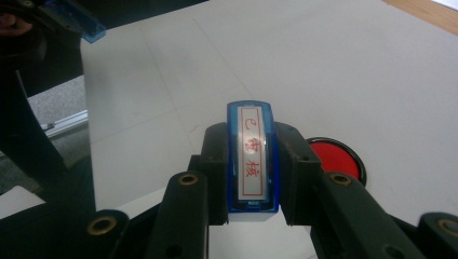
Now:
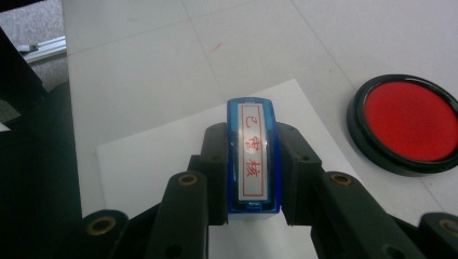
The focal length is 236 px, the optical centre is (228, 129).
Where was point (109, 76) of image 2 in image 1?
[119, 156]
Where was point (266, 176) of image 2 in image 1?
moved
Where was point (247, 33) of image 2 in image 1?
[216, 116]
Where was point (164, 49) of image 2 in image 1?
[158, 133]
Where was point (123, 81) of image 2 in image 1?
[129, 159]
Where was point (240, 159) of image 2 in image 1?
moved
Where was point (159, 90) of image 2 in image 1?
[154, 163]
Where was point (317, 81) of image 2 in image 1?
hidden
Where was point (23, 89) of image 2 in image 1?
[48, 167]
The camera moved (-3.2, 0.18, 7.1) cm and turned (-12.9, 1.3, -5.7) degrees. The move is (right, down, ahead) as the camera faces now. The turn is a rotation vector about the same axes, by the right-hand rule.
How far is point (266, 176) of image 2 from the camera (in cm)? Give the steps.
Same point in image 1: it moved, so can't triangulate
Depth by eye ≈ 8.2 cm
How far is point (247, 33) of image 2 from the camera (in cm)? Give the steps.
Same point in image 1: (216, 116)
Lens distortion: small
Without the rotation = (216, 116) rotated by (12.9, -1.3, 5.7) degrees = (214, 60)
Shift in x = 214 - 247 = -33 px
Pixels from centre = 214 - 228 = -14 px
Depth = (focal length · move right - pixels from centre · move ahead) / shift = (236 · (-3.2) - (-14) · 7.1) / (-33) = (-755.2 - (-99.4)) / (-33) = -655.8 / (-33) = 19.9 cm
